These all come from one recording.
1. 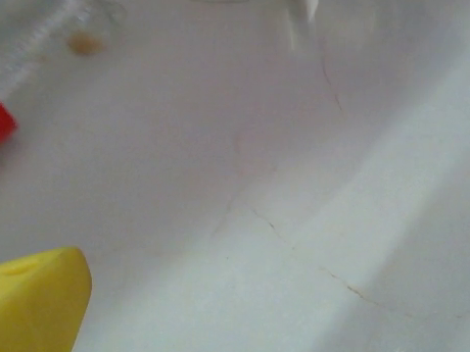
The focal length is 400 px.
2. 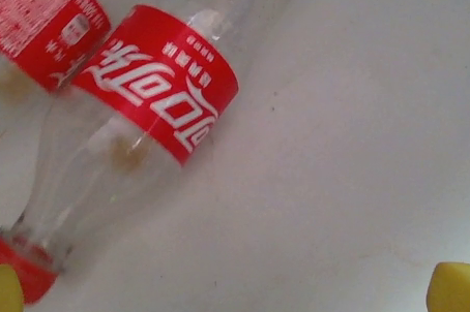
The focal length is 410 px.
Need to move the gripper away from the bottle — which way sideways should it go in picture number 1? right
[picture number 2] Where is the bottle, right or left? left
